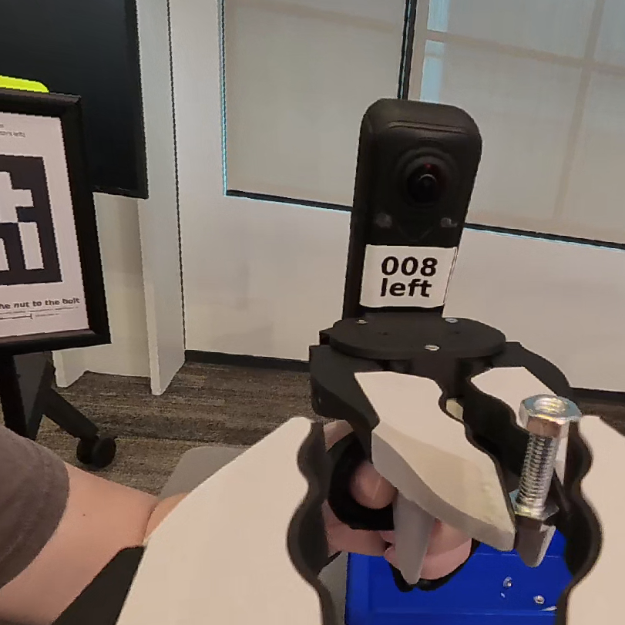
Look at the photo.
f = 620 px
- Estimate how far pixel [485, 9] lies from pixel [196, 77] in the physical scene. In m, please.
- 1.2 meters.
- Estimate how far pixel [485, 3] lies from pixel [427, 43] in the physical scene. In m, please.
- 0.3 meters.
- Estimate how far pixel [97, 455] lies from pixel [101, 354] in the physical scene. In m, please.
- 0.8 meters.
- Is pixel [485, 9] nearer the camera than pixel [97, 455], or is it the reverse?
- Pixel [97, 455].
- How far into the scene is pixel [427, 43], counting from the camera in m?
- 2.8 meters.
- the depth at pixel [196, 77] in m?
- 2.8 meters.
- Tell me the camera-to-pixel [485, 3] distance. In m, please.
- 2.7 meters.
